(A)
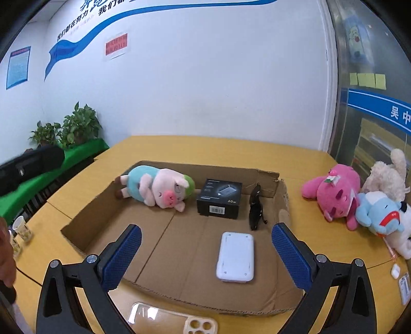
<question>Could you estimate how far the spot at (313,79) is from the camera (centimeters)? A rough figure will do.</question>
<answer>58</answer>
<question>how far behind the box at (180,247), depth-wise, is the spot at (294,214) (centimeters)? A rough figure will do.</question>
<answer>7</answer>
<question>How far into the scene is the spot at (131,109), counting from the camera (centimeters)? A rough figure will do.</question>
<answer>93</answer>
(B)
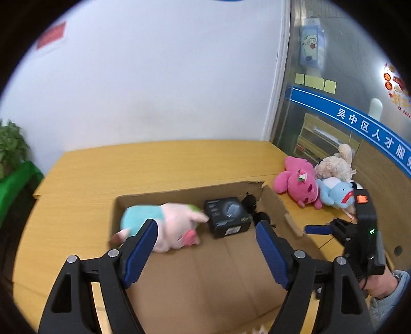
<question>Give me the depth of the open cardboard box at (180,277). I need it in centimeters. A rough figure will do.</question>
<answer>28</answer>
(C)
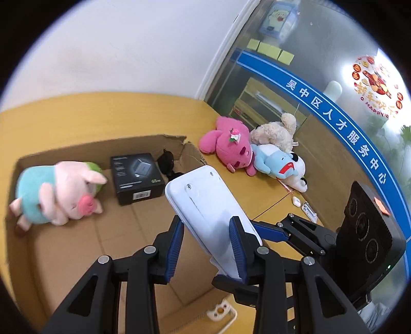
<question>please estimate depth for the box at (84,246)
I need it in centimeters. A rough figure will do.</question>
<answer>19</answer>
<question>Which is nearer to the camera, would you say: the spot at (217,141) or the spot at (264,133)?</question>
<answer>spot at (217,141)</answer>
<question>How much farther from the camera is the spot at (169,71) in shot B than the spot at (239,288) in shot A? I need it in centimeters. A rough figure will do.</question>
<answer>39</answer>
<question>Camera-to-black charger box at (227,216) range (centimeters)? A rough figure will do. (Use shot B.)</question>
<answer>38</answer>
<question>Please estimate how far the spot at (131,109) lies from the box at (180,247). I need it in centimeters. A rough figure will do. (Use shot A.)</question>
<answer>99</answer>
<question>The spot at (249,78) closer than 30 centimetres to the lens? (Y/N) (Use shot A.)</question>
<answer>N</answer>
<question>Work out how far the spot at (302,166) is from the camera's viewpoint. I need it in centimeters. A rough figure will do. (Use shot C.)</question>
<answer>56</answer>
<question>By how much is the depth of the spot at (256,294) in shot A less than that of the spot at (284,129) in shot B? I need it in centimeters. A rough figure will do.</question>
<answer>75</answer>
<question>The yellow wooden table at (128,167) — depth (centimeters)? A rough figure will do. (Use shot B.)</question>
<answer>59</answer>
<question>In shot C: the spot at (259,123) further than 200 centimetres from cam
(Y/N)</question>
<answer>N</answer>
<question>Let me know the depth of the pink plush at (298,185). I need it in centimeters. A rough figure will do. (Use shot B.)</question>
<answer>49</answer>
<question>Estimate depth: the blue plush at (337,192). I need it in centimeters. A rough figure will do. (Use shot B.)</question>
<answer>45</answer>
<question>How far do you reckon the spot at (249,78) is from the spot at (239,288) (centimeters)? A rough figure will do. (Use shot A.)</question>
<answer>87</answer>
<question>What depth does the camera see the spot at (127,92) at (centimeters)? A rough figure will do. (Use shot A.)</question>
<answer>86</answer>
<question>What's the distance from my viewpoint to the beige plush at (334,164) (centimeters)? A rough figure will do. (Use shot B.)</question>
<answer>48</answer>
